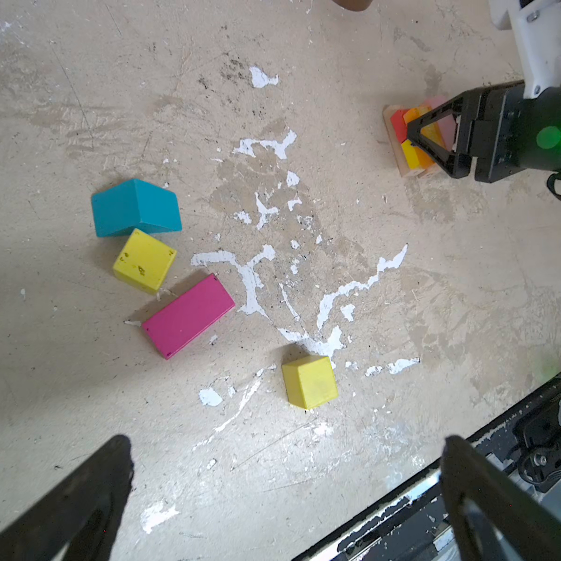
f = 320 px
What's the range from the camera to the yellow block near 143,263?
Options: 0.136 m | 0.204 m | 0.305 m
0.204 m
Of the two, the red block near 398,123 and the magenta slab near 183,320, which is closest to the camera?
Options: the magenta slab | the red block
the magenta slab
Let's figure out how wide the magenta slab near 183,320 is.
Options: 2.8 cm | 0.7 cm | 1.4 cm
2.8 cm
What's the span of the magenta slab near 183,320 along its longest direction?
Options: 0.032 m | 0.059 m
0.059 m
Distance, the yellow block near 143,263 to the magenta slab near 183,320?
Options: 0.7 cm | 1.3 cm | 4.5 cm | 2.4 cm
4.5 cm
